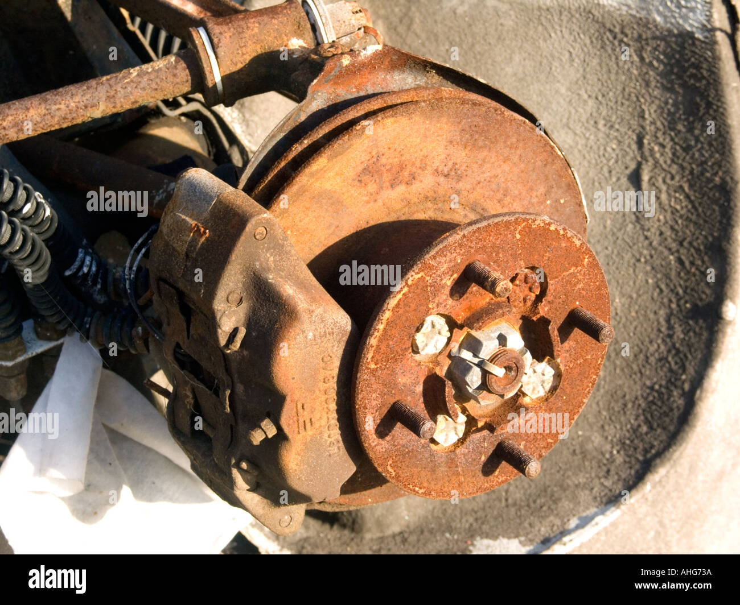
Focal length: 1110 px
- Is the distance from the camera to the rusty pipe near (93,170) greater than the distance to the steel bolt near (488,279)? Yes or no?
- Yes
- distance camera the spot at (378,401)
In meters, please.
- 0.574 meters
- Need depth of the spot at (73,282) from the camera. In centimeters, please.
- 69.9 centimeters
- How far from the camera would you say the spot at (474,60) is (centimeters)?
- 91.3 centimeters
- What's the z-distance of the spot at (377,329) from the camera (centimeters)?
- 55.7 centimeters
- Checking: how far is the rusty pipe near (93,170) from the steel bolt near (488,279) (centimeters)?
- 31.5 centimeters
